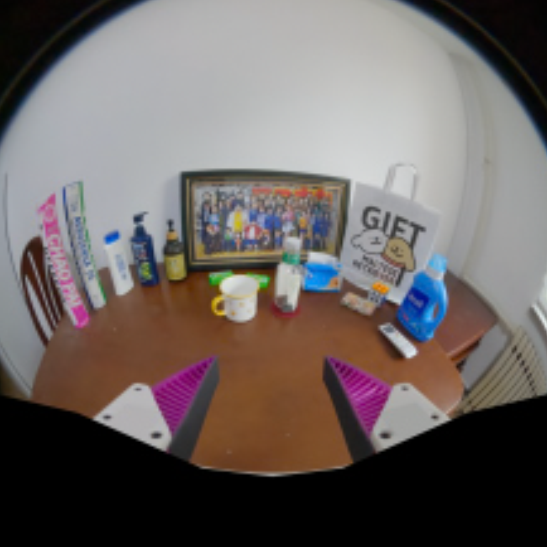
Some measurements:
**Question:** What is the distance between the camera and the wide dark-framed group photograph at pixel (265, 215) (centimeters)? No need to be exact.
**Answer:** 74 centimeters.

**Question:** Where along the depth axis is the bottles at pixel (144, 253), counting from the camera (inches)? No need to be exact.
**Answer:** 23 inches.

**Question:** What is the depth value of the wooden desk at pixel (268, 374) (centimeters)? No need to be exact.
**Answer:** 42 centimeters.

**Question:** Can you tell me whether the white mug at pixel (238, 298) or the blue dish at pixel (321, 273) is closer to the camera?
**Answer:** The white mug.

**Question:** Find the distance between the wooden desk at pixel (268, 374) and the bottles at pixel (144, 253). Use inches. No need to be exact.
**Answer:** 19 inches.

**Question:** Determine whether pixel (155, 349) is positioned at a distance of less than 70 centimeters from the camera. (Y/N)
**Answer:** Y.

